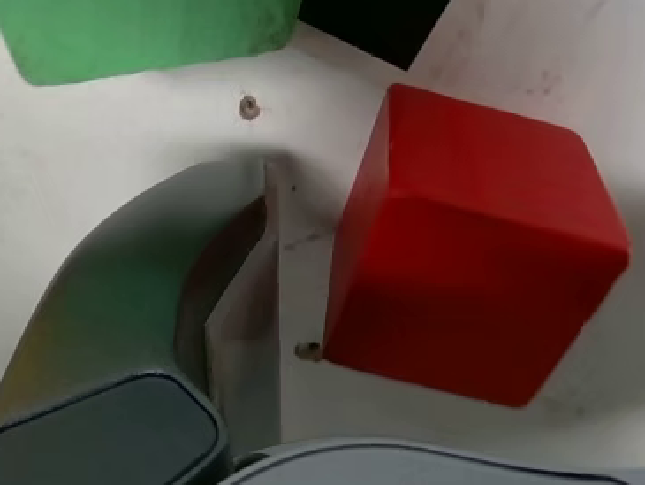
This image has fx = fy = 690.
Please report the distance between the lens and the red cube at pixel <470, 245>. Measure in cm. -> Close to 10.0 centimeters.
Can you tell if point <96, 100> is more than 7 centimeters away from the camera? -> yes
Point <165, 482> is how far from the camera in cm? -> Approximately 6.3 centimeters.
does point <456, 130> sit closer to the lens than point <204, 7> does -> no
